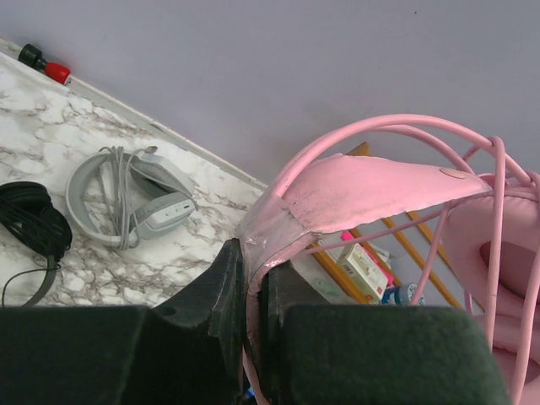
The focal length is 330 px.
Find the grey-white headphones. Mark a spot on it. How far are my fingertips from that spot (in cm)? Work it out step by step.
Where the fingertips would meet: at (257, 248), depth ≈ 14.9 cm
Grey-white headphones: at (154, 173), depth ≈ 57.7 cm
Ahead = object depth - fingertip depth = 57.7 - 14.9 = 42.8 cm
Right of the fingertips ≈ -19.9 cm
Down from the fingertips ≈ -7.7 cm
Total distance = sqrt(ahead^2 + right^2 + down^2) = sqrt(42.8^2 + (-19.9)^2 + (-7.7)^2) = 47.8 cm
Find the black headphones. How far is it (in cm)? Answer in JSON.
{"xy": [29, 215], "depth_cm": 45.1}
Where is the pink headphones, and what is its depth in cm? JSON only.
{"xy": [310, 202], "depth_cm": 12.2}
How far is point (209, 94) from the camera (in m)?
0.647
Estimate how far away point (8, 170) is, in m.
0.515
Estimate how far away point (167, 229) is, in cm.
56.0
